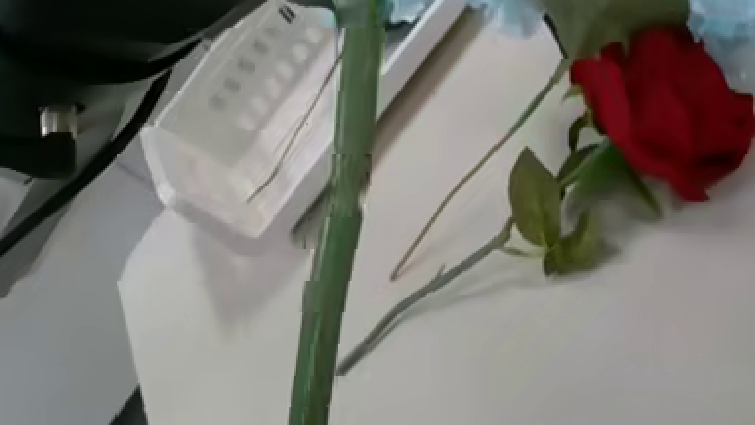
[request] I need the width of the red bloom at (665, 103).
A: 0.037 m B: 0.089 m C: 0.057 m
[reply] C
[request] The red bloom at (665, 103) is how far from the camera?
A: 0.354 m B: 0.539 m
[reply] A
[request] longest dimension the red bloom at (665, 103)
A: 0.084 m B: 0.165 m
[reply] A
